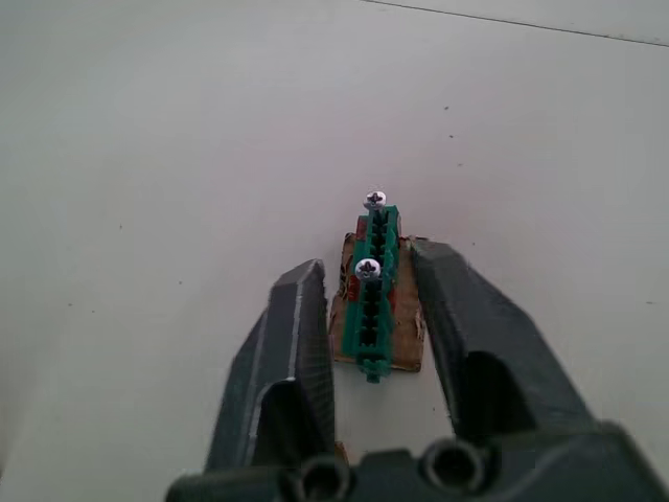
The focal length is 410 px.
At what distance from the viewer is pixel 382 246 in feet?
0.379

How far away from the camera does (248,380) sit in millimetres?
65

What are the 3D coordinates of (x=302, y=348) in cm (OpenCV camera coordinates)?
(-0.5, 1.7, 6.9)

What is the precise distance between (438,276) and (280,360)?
1.33 inches

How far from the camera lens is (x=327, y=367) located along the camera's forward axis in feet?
0.264

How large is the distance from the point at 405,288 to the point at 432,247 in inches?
0.92

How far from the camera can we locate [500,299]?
7.0cm

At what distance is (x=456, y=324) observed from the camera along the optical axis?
66mm

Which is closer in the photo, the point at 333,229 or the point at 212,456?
the point at 212,456

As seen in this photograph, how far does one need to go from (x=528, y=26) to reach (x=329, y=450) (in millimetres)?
185

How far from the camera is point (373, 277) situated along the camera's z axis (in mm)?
106

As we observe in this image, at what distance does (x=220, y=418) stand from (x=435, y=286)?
0.044 meters

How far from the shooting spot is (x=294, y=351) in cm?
6.7

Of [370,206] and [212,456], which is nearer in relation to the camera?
[212,456]

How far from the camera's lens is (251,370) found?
0.066m

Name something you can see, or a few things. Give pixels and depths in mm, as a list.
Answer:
- green screw strip (373, 315): 105 mm

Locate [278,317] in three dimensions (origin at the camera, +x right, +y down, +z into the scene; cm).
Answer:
(-1.0, 1.3, 7.5)
